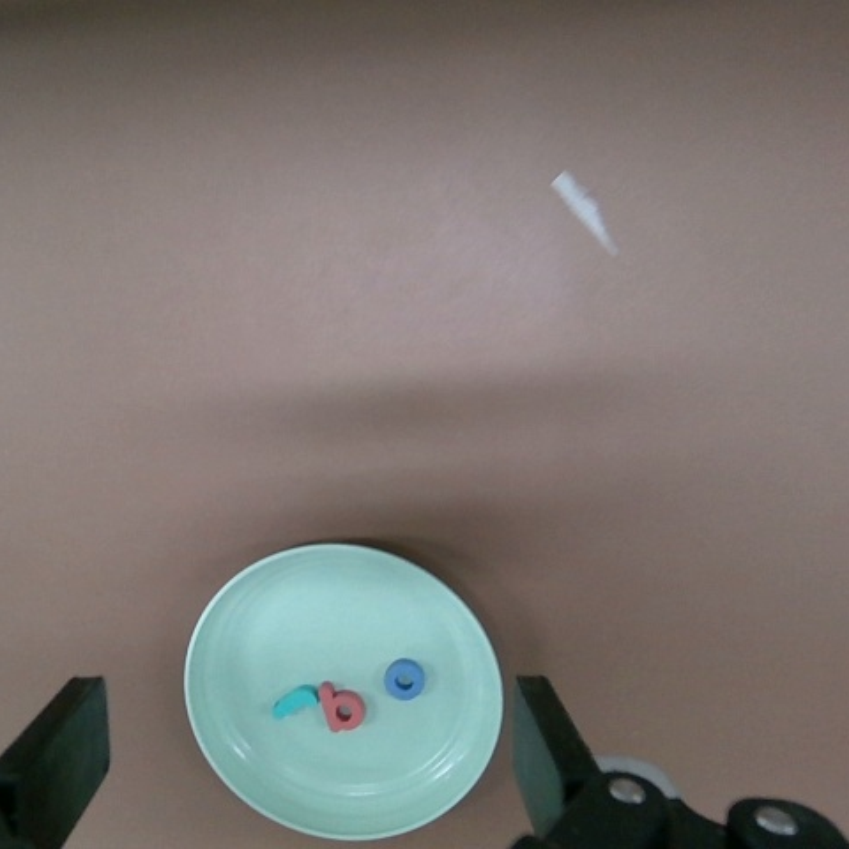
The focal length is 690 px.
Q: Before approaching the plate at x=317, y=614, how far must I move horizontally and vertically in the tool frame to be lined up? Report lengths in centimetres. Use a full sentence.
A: The alignment correction needed for the plate at x=317, y=614 in the tool frame is 1.4 centimetres to the left and 7.8 centimetres down.
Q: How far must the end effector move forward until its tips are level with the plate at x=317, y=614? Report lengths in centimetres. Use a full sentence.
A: Along the tool axis, the plate sits beyond the tool tip by 26.6 centimetres.
